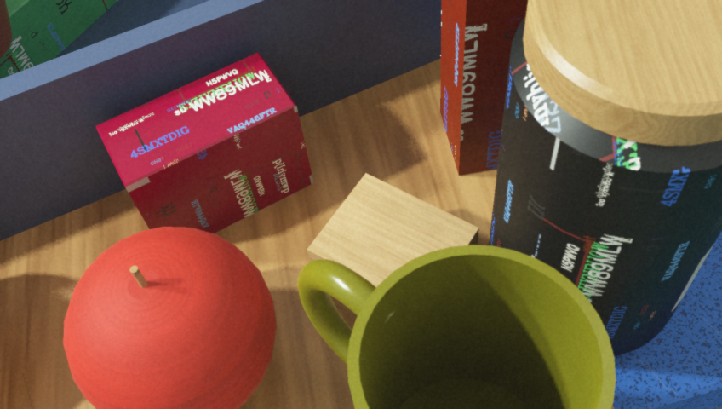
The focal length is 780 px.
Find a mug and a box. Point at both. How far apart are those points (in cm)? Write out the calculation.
Mug: at (464, 333), depth ≈ 25.6 cm
Box: at (211, 149), depth ≈ 29.8 cm
Offset in the image plane ≈ 11.2 cm
Depth offset = 29.8 - 25.6 = 4.2 cm
Straight-line distance = √(offset in the image plane² + depth offset²) = √(11.2² + 4.2²) = 12.0 cm
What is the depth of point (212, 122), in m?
0.303
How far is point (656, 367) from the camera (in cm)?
29.1
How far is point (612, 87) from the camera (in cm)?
18.1
